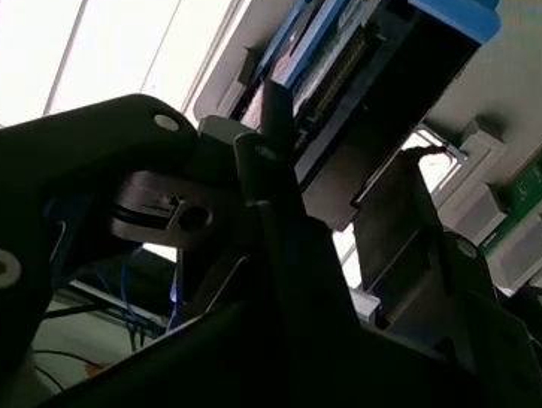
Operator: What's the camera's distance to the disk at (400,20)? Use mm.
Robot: about 125 millimetres
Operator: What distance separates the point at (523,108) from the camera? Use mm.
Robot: about 272 millimetres
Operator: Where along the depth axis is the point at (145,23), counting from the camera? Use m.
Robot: about 0.273 metres
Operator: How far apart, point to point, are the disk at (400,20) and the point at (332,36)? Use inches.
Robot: about 1.3 inches
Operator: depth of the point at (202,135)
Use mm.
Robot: about 115 millimetres
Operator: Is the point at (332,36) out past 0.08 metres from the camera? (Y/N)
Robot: Y
